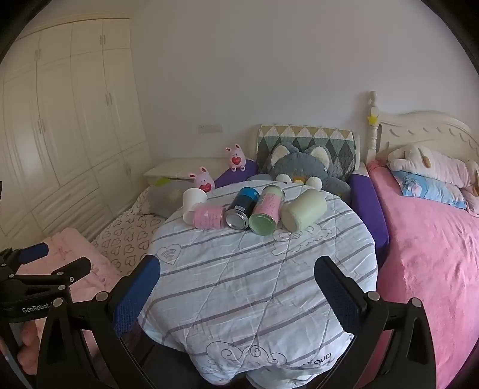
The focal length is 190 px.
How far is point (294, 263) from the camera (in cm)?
34.3
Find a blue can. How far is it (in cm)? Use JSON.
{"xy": [238, 212], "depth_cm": 42.8}
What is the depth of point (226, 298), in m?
0.298
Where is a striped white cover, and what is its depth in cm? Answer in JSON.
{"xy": [238, 300], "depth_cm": 29.2}
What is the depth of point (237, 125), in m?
1.401
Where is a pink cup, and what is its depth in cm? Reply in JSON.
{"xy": [207, 216], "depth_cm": 43.9}
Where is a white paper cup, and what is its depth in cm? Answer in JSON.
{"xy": [193, 196], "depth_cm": 49.6}
